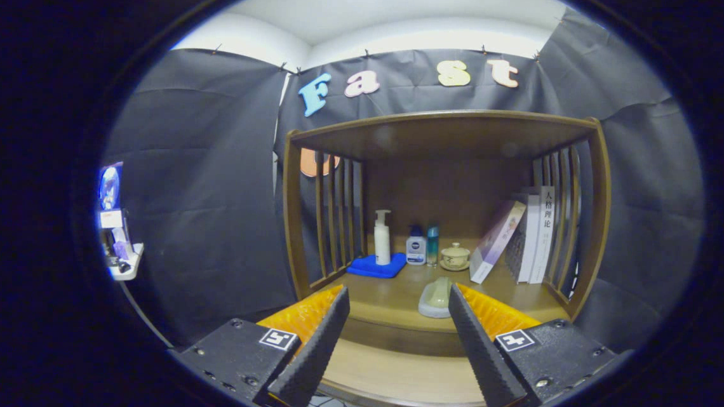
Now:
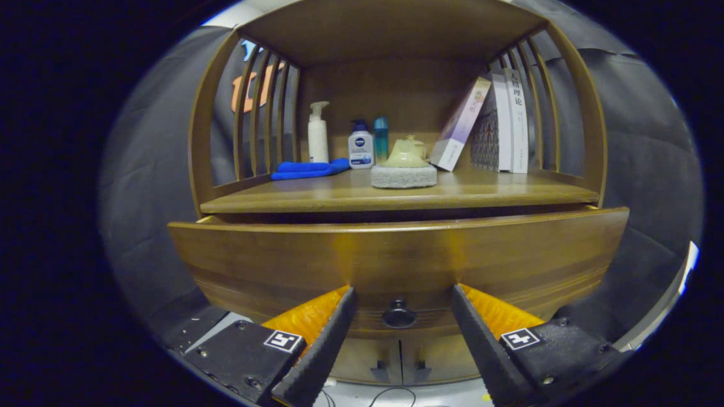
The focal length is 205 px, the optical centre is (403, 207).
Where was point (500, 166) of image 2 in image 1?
[519, 279]
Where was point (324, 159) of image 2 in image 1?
[387, 260]
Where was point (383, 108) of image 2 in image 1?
[435, 214]
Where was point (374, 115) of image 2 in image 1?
[428, 223]
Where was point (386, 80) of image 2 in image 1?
[439, 185]
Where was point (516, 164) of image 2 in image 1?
[533, 277]
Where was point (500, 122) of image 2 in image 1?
[526, 246]
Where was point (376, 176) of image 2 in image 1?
[421, 310]
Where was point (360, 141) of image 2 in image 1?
[415, 245]
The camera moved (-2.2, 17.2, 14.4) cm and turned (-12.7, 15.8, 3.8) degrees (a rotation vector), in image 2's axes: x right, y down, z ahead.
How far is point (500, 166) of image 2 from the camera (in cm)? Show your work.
Match in image 1: (519, 279)
Lens distortion: too large to triangulate
Depth: about 35.0 cm
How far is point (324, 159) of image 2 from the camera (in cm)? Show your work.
Match in image 1: (387, 260)
Lens distortion: too large to triangulate
Depth: about 43.5 cm
